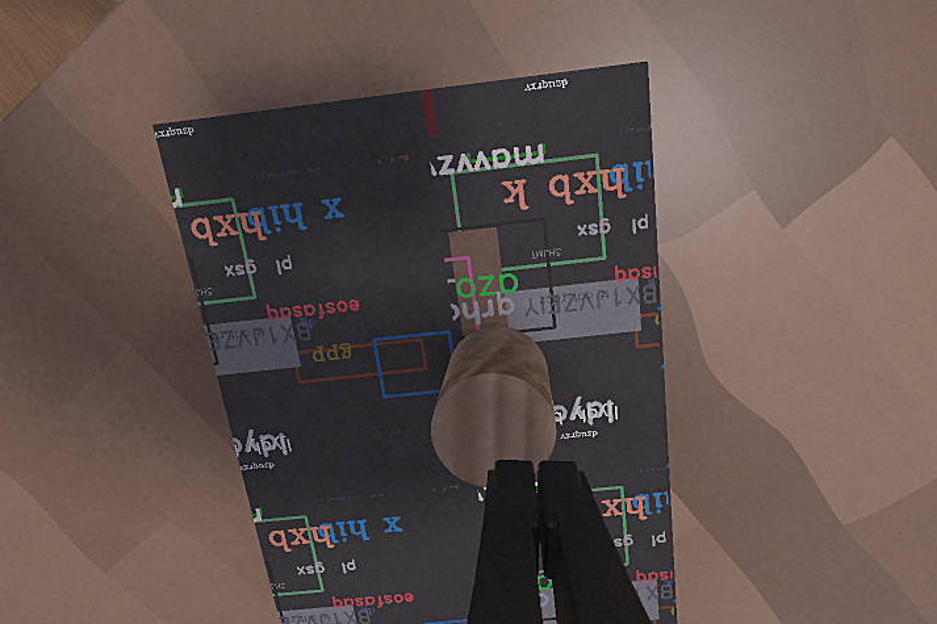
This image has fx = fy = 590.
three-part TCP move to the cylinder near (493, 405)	0.8 centimeters left, 0.4 centimeters up and 2.4 centimeters forward
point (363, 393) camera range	16.8 centimeters
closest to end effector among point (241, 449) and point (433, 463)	point (433, 463)
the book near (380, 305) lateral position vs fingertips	3.9 centimeters left
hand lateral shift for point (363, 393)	4.5 centimeters left
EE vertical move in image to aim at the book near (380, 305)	up
